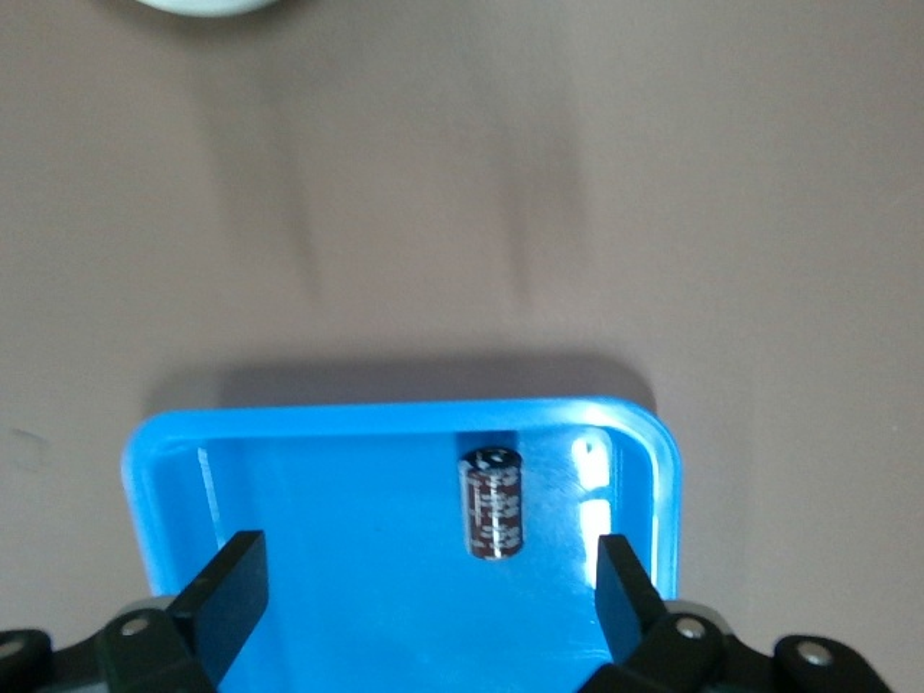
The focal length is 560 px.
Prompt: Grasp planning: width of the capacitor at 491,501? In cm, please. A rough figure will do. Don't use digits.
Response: Three centimetres.

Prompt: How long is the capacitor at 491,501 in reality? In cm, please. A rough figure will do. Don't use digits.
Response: Five centimetres.

